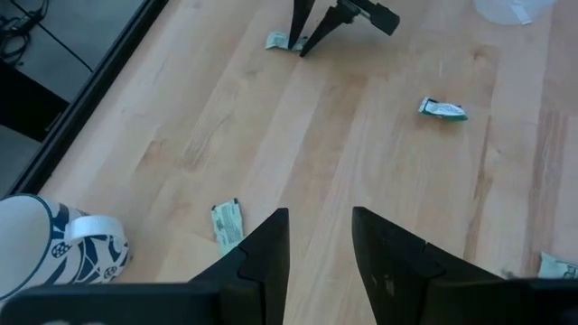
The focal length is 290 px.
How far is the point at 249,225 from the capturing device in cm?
31.3

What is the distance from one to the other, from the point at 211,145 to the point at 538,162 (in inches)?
13.87

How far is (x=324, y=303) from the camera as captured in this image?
0.27m

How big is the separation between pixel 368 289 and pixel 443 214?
0.23 metres

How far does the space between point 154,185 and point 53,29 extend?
2.17m

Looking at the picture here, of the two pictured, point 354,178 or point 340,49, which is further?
point 340,49

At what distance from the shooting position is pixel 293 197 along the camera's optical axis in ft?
1.04

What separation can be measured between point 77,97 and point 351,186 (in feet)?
1.29

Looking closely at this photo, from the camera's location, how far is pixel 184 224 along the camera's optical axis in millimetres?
325

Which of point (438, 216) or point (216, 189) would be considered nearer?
point (438, 216)

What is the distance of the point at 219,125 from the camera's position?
0.37 metres

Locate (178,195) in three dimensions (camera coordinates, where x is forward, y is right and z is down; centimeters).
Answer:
(33.9, -13.1, 3.5)

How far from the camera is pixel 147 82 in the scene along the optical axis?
414 mm

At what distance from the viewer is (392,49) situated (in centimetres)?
37.3

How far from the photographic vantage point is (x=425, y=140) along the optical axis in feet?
1.04

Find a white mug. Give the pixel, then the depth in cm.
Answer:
[54,248], 22.8 cm

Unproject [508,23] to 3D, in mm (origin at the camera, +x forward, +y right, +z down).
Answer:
(361, 270, -178)

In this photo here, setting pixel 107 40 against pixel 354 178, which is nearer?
pixel 354 178
